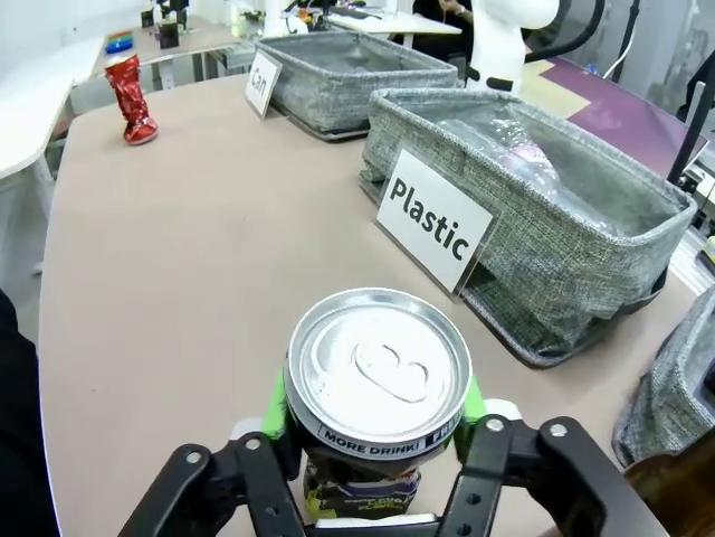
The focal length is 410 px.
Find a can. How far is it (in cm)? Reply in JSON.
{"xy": [378, 368], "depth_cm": 11.1}
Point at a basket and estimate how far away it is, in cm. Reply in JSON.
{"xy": [324, 88], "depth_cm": 45.2}
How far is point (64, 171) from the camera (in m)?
0.427
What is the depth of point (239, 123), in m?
0.527
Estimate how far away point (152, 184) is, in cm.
40.6
